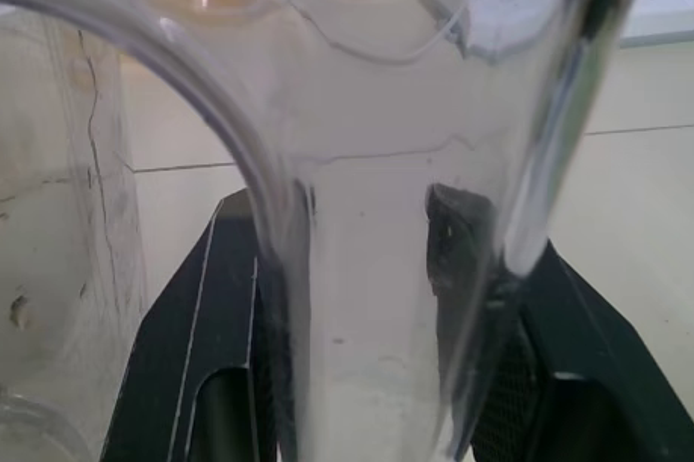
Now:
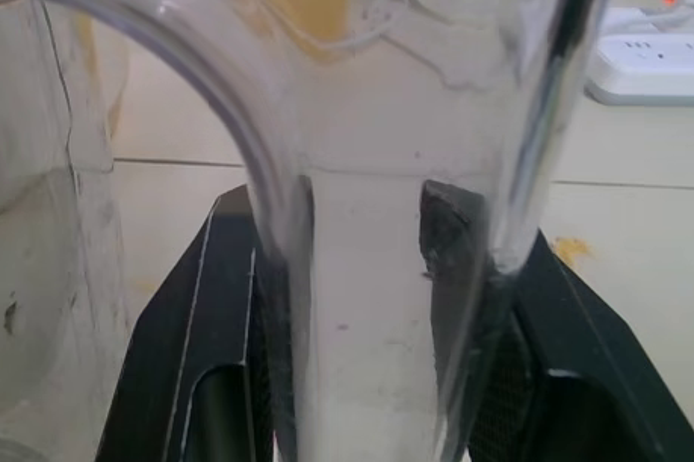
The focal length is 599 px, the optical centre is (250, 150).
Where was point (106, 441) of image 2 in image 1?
on the gripper
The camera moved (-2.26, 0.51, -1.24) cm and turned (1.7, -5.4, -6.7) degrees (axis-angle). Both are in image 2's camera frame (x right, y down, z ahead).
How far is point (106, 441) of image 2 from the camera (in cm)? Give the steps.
In image 1: it moves with the camera, so can't triangulate
Depth by eye ≈ 5.7 cm
